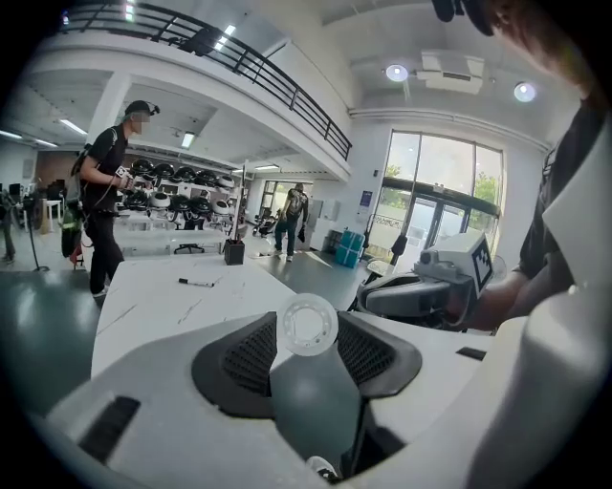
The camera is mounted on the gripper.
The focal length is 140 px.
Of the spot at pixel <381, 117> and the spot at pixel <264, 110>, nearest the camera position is the spot at pixel <264, 110>.
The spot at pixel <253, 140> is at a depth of 314cm.
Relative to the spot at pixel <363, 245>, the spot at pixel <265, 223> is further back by 114cm.
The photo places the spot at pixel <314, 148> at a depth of 290cm.
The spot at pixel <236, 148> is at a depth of 367cm.
